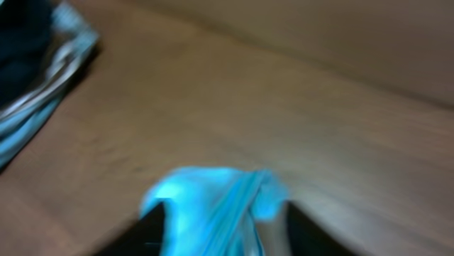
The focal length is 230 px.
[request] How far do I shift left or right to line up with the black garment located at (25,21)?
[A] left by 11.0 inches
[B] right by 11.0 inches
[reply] [A]
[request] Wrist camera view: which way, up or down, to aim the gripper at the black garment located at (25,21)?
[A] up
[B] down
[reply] [A]
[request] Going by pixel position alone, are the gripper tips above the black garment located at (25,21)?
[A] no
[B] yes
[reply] [A]
